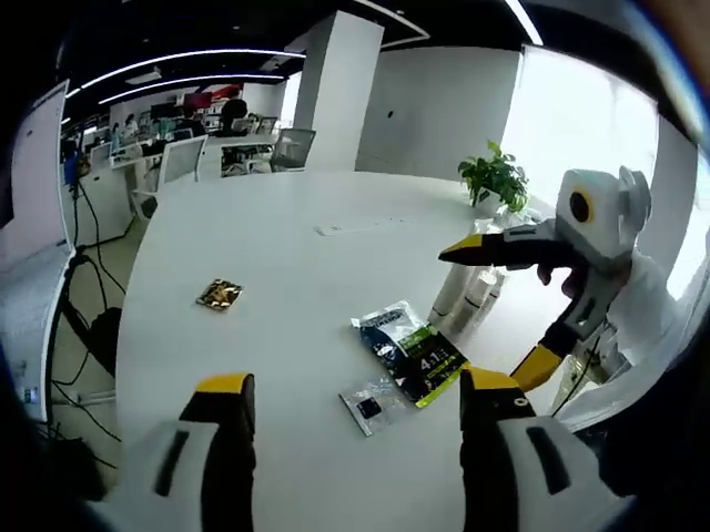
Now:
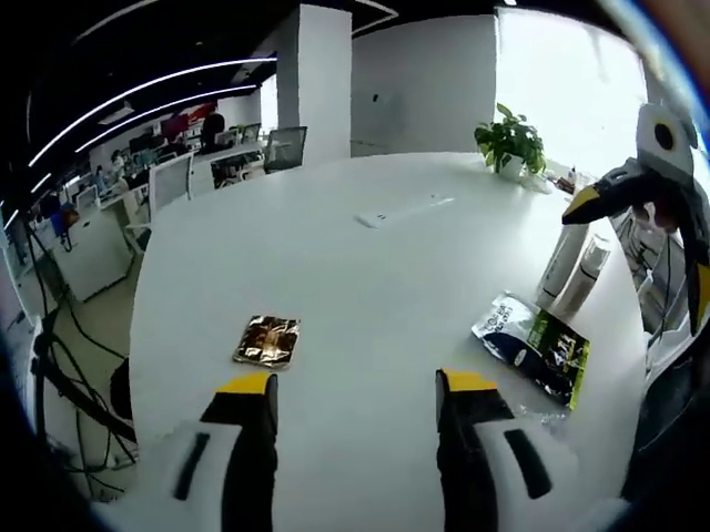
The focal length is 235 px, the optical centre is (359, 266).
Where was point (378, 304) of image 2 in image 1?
[297, 288]
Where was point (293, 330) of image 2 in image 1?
[237, 292]
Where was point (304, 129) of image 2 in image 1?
[313, 133]
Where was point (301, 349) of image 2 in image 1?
[237, 304]
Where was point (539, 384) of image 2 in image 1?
[393, 375]
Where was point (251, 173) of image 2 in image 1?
[257, 164]
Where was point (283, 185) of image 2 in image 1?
[272, 187]
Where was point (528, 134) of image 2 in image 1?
[512, 174]
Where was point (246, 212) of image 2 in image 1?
[236, 204]
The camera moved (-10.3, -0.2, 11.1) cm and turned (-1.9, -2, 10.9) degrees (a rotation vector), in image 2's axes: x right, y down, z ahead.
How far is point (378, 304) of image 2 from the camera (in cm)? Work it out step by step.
Same point in image 1: (297, 288)
Lens distortion: small
Without the rotation = (297, 288) rotated by (1.9, 2, -10.9) degrees = (310, 290)
Disparity in x = 310 - 378 = -68 px
Pixels from centre = 310 - 359 = -49 px
Depth = (focal length * move right - pixels from centre * move ahead) / disparity = (235 * (-10.3) - (-49) * 11.1) / (-68) = (-2420.5 - (-543.9)) / (-68) = -1876.6 / (-68) = 27.6 cm
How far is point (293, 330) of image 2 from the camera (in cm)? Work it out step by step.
Same point in image 1: (237, 292)
Lens distortion: too large to triangulate
Depth by eye ~ 23.2 cm
